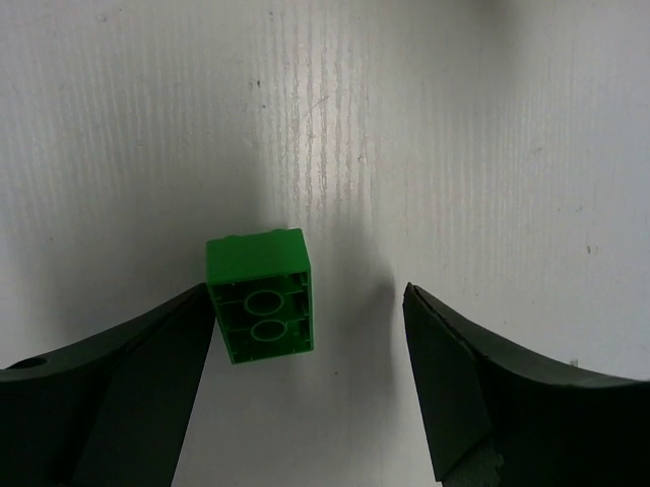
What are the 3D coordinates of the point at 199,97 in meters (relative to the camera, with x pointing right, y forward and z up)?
(-0.044, 0.139, 0.053)

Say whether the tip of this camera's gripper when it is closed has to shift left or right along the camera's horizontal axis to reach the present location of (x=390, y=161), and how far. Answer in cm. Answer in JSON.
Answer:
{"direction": "right", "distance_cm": 3.2}

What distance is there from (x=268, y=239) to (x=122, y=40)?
0.084 meters

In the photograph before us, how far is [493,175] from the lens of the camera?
163 mm

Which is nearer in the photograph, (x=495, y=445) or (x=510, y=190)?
(x=495, y=445)

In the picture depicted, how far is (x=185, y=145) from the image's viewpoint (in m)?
0.141

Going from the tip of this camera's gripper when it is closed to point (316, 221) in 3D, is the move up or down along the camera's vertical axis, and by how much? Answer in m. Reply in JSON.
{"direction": "up", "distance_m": 0.027}

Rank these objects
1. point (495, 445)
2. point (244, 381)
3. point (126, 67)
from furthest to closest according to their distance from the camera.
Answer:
point (244, 381)
point (126, 67)
point (495, 445)

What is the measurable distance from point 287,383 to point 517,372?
111 millimetres

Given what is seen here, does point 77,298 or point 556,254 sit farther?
point 556,254

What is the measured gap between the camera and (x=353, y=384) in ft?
0.554

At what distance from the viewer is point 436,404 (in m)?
0.109

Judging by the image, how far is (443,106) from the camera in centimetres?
15.5

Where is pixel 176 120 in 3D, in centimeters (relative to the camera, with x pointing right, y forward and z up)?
(-5.2, 13.9, 4.6)

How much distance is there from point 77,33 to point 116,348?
0.109 meters

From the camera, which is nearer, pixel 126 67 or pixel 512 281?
pixel 126 67

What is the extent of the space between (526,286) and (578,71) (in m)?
0.092

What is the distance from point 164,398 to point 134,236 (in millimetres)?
65

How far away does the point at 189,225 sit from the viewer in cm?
14.6

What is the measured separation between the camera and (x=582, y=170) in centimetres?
17.0

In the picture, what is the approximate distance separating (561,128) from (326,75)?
10.1cm

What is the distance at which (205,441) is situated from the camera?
16.2cm

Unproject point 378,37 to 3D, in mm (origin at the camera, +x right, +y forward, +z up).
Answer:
(20, 146, 79)

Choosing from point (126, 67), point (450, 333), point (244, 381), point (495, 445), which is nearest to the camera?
point (495, 445)

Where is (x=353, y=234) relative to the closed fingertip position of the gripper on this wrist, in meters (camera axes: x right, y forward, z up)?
(0.018, 0.008, 0.022)

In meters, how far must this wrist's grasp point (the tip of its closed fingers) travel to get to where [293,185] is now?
0.041

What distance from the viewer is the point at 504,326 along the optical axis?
0.177m
